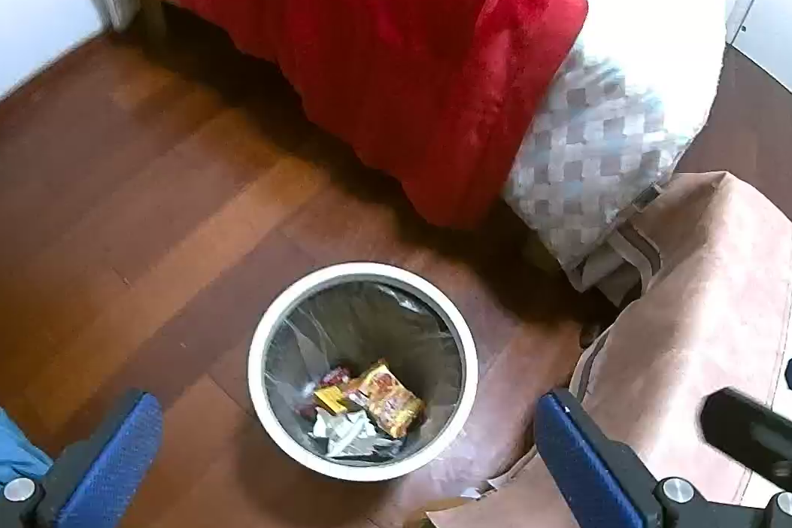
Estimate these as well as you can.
Give me the direct distance from the red blanket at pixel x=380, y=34 to the round white trash bin at pixel x=268, y=343. Use centimeters. Return JSON.
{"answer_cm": 48.6}
Determine the physical width of the round white trash bin. Use centimeters. Return JSON.
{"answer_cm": 24.6}
Can you tell me which is farther away, the round white trash bin or the yellow-red snack wrapper? Return JSON.
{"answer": "yellow-red snack wrapper"}
Checking: how far is the red blanket from my camera right now in centimeters? Return JSON.
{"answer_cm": 65.4}
